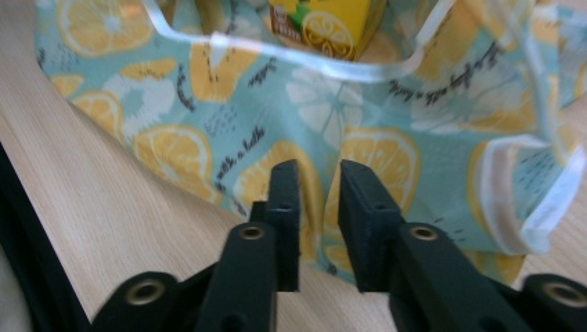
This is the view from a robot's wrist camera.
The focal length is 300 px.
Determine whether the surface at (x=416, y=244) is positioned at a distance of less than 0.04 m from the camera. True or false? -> false
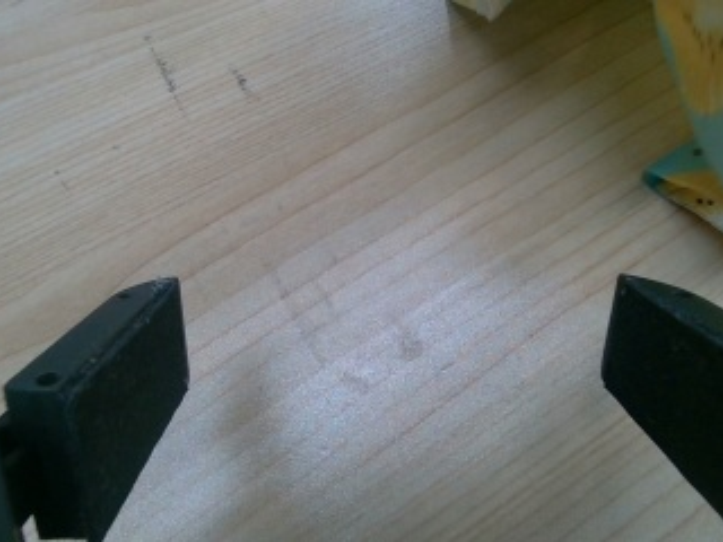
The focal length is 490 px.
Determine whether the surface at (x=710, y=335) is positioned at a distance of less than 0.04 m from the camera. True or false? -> false
